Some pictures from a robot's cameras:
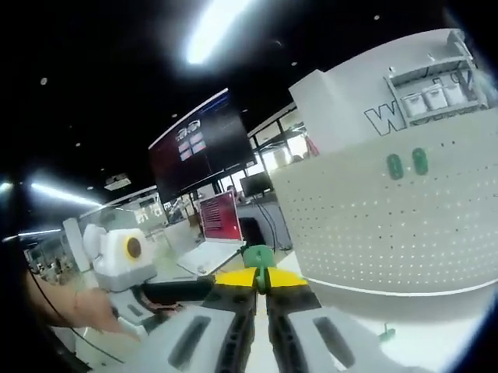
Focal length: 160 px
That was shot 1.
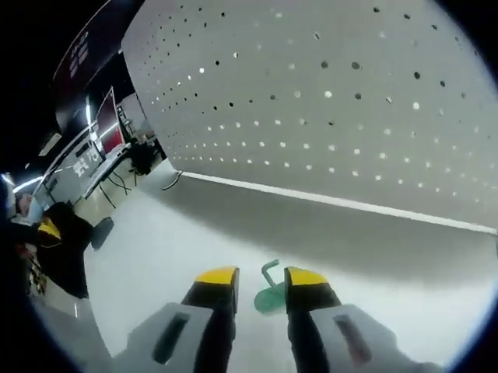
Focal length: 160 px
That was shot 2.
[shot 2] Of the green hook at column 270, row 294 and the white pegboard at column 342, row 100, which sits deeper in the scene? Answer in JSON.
{"estimate": "green hook"}
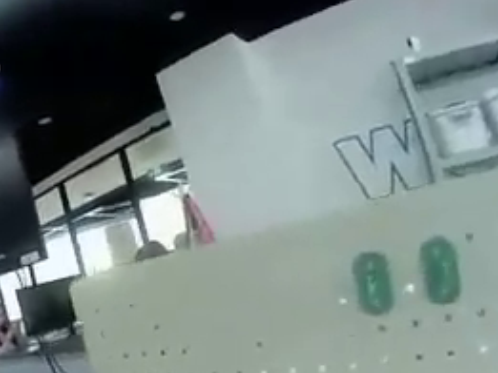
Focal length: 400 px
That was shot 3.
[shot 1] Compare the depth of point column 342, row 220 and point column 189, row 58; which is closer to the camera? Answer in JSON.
{"estimate": "point column 342, row 220"}
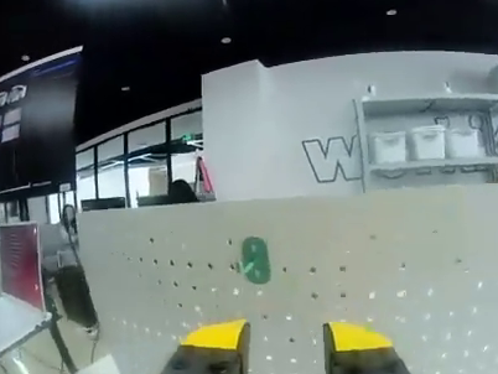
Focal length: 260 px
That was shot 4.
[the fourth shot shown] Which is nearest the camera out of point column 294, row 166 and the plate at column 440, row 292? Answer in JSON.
{"estimate": "plate at column 440, row 292"}
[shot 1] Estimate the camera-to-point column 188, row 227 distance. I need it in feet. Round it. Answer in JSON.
{"estimate_ft": 14}
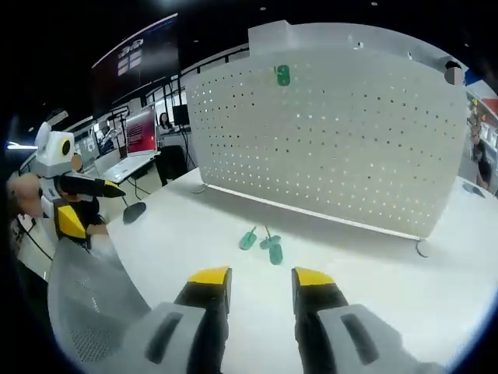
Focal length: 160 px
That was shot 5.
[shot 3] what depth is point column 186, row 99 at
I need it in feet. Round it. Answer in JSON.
{"estimate_ft": 10}
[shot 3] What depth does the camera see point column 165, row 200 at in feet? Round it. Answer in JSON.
{"estimate_ft": 13}
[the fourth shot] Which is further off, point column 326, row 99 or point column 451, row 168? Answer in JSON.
{"estimate": "point column 326, row 99"}
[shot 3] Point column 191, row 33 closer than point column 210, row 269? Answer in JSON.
{"estimate": false}
